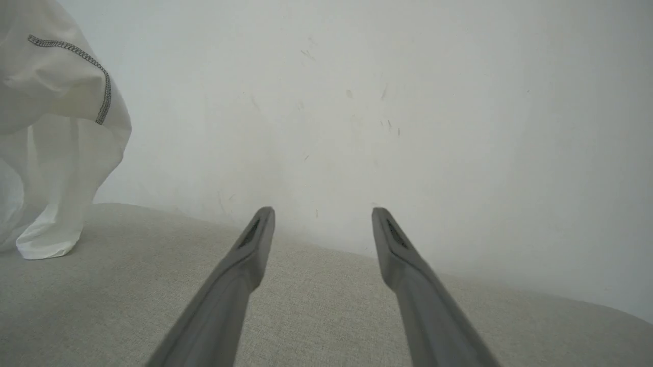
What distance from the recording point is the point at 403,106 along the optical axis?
17.68 inches

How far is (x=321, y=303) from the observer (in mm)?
307

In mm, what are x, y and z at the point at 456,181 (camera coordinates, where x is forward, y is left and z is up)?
(465, -244, 3)

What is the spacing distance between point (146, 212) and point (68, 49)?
41.1cm

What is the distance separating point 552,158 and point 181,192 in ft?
2.729

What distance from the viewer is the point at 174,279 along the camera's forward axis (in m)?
0.328

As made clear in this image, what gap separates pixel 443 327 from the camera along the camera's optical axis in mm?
57

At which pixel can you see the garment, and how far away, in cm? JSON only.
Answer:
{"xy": [56, 102], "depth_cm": 22.4}

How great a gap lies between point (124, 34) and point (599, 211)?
1.048m

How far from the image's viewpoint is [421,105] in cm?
44.0

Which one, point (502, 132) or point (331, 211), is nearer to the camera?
point (502, 132)

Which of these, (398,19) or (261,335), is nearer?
(261,335)

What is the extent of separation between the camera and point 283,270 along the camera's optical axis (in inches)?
14.31

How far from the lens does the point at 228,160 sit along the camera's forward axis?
23.86 inches

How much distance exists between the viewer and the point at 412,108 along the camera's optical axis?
44.6cm

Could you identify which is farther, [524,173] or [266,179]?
[266,179]

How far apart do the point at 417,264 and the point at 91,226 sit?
603mm

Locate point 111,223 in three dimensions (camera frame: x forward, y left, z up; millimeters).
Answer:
(473, 412, -77)
